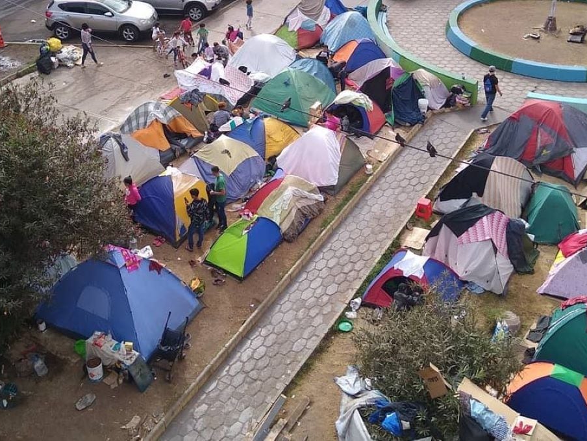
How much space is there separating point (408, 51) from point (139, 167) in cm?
1108

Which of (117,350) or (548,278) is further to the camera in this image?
(548,278)

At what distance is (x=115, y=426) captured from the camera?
34.1 ft

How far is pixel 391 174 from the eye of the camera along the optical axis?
1638 centimetres

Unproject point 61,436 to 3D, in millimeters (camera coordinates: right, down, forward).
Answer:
(-3646, 3384, 10244)

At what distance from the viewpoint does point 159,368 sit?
11.3 metres

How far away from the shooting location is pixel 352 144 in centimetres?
1604

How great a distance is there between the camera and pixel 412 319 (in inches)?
365

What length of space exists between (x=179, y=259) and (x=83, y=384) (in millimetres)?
3498

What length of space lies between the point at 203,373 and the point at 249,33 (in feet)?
49.5

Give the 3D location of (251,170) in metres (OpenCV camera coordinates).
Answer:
(-0.98, -1.15, 15.39)

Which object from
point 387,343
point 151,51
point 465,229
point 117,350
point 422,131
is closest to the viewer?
point 387,343

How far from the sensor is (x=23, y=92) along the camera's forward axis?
1226 cm

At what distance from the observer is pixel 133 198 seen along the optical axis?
14013mm

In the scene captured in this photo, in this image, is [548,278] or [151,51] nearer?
[548,278]

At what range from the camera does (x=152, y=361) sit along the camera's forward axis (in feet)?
36.9

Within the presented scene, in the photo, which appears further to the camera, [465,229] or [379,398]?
[465,229]

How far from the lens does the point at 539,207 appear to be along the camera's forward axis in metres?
14.1

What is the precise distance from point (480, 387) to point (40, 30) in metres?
20.5

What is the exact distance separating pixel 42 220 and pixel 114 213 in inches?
52.5

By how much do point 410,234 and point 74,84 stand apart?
11649 millimetres

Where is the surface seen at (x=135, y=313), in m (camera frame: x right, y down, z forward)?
(-2.70, 1.58, 11.20)

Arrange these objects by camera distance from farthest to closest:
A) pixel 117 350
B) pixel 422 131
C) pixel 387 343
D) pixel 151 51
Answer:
pixel 151 51 → pixel 422 131 → pixel 117 350 → pixel 387 343
